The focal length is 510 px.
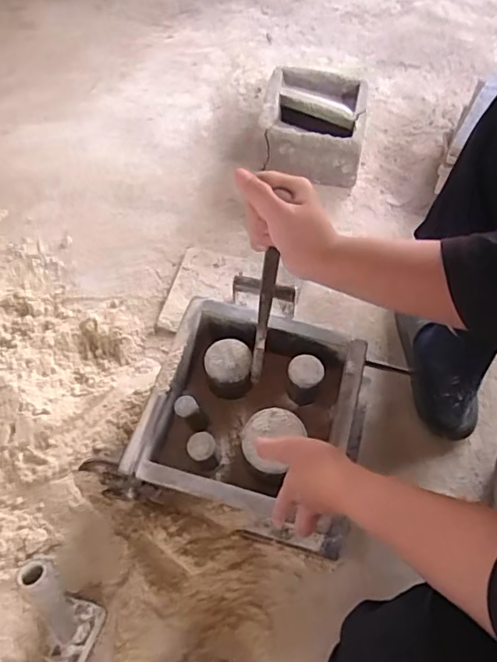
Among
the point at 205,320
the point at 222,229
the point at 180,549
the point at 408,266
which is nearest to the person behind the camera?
the point at 408,266

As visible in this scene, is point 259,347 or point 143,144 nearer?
point 259,347

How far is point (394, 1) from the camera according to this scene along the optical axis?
136.6 centimetres

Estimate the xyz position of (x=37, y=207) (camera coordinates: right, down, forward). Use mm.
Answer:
(-375, -222, 919)

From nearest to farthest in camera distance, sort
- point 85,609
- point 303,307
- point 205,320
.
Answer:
point 85,609 < point 205,320 < point 303,307

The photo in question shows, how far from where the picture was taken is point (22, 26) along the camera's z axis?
122.2 cm

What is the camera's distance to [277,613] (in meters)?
0.61

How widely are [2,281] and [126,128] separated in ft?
1.33

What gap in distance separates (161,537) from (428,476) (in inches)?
14.08

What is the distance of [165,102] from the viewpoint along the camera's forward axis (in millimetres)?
1069

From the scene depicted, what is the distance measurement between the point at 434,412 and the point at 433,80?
0.86 meters

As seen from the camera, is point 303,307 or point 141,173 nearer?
point 303,307

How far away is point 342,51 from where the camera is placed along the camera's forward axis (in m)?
1.21

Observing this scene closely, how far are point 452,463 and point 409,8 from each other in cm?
126.5

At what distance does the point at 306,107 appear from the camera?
973 millimetres

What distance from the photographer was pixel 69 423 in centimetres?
67.0

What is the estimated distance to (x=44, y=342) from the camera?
0.77 metres

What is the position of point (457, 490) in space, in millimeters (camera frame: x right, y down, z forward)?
(282, 213, 673)

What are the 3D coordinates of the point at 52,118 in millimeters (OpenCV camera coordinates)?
(-392, -431, 1027)

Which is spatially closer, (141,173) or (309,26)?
(141,173)

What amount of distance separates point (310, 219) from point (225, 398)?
1.003 feet

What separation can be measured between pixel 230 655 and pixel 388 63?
123.0 centimetres

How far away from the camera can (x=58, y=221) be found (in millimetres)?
903
